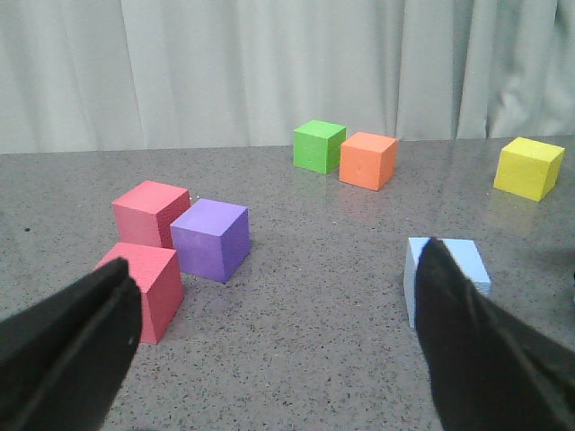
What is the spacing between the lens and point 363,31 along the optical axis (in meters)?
0.702

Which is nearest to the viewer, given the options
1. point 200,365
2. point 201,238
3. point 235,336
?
point 200,365

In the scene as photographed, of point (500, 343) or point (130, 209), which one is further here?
point (130, 209)

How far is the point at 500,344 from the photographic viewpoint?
0.244ft

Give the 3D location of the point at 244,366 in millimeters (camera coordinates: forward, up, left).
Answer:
(370, -143, 36)

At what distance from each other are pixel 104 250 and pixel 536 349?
0.516 meters

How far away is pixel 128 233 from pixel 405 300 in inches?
12.25

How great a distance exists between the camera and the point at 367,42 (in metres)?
0.709

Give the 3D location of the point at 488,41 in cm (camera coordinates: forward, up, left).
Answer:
(70.6, 24.5, -31.8)

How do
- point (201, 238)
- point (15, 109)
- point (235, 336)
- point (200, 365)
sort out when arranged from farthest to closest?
point (15, 109), point (201, 238), point (235, 336), point (200, 365)

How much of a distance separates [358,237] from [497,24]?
1.483ft

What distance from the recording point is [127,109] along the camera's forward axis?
748mm

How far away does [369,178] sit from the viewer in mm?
627

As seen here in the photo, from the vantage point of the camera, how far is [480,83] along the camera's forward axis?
743mm

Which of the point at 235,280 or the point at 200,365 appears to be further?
the point at 235,280

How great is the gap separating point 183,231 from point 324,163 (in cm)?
29.1

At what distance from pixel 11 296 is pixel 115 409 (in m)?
0.197

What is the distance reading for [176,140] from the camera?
777 millimetres

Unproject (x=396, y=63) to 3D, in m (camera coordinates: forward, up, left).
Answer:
(0.730, 0.218, -0.179)

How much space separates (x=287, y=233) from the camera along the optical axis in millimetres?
543

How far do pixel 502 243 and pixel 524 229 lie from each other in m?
0.048

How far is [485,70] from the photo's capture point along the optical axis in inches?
28.78
